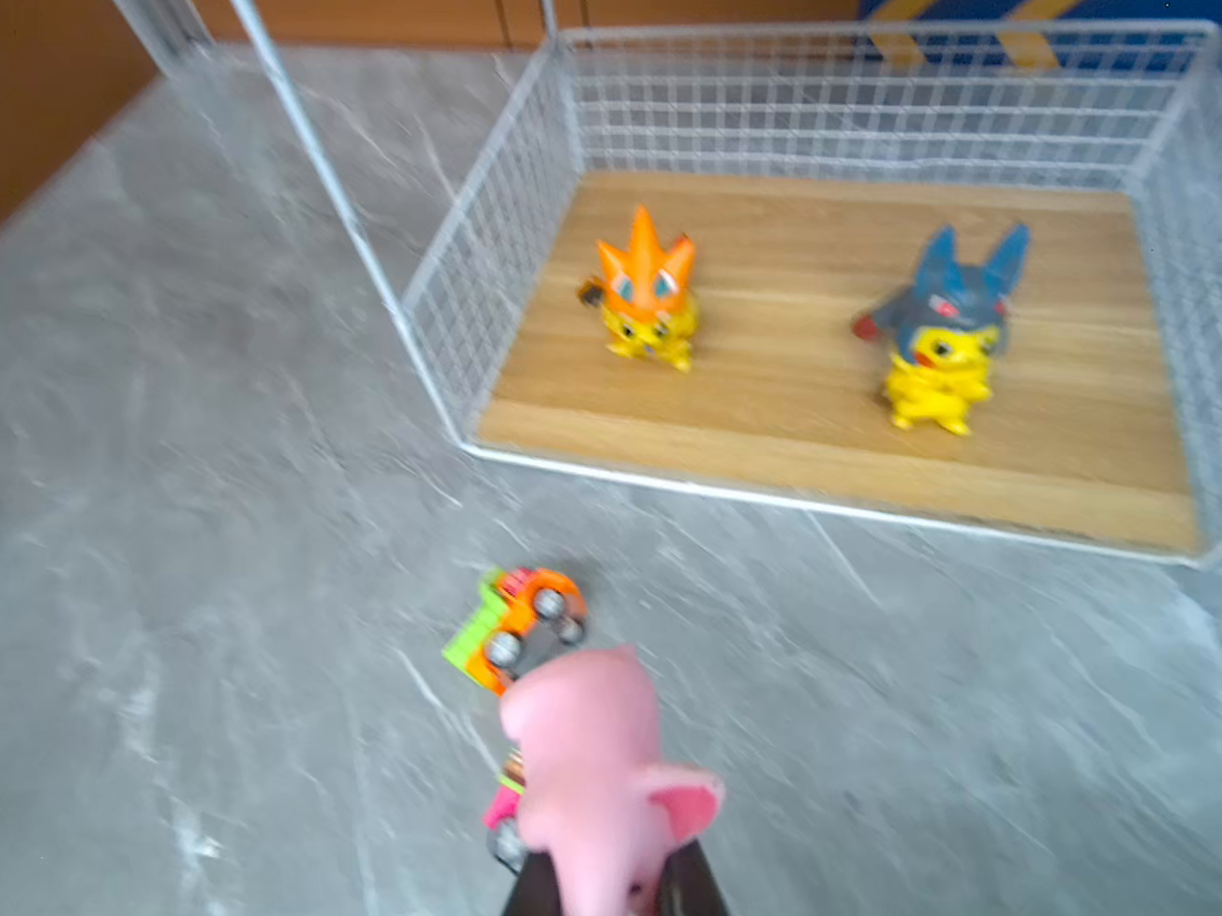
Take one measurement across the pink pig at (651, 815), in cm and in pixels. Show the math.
Actual size ~ 2.8 cm
Edges: (529, 848), (722, 797)
Apparent size = sqrt((722 - 529)**2 + (848 - 797)**2) = 200 px
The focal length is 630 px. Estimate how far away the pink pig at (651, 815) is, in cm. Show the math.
Depth = focal length * actual size / apparent size = 630 * 2.8 / 200 = 8.8 cm
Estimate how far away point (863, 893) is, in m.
0.199
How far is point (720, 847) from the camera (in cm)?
21.0
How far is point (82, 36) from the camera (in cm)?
53.7
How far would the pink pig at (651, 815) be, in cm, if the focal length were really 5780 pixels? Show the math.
Depth = focal length * actual size / apparent size = 5780 * 2.8 / 200 = 80.9 cm
